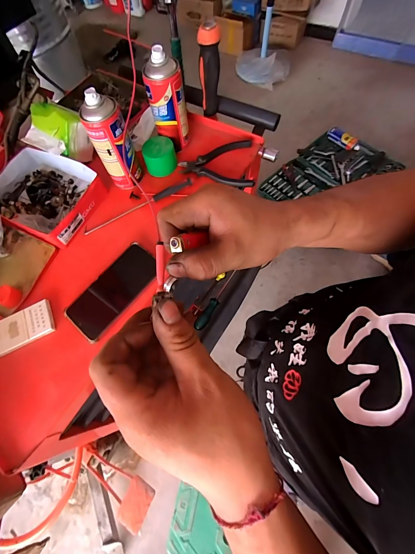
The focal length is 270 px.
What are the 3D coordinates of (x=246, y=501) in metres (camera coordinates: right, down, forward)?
(0.021, 0.129, 0.171)

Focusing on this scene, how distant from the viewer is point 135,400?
16.0cm

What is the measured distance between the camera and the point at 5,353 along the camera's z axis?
0.406m

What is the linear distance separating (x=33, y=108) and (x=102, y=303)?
0.429 m

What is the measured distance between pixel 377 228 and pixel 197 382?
0.823ft

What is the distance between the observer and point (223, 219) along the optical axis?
21.3 centimetres

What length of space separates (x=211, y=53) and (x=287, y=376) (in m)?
0.535

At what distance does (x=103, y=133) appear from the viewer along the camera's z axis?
398mm

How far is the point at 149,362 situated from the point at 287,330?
0.219m

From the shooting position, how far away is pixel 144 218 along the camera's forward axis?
49.2 centimetres

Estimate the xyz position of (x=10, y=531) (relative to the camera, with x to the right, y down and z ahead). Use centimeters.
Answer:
(-87.0, 110.2, 118.5)

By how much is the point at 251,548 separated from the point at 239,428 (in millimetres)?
66

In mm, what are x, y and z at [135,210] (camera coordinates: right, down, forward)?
(-139, -128, 495)

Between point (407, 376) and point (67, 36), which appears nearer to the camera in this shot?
point (407, 376)

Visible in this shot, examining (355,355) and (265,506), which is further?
(355,355)

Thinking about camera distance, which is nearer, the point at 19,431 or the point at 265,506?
the point at 265,506

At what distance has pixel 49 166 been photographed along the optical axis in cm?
55.4

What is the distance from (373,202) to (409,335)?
0.474 feet

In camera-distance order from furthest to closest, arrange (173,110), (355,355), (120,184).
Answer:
1. (120,184)
2. (173,110)
3. (355,355)

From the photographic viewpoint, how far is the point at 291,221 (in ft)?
0.799

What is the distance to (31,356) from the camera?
0.410 m

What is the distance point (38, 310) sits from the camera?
0.425 meters

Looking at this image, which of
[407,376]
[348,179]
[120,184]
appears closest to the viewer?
[407,376]
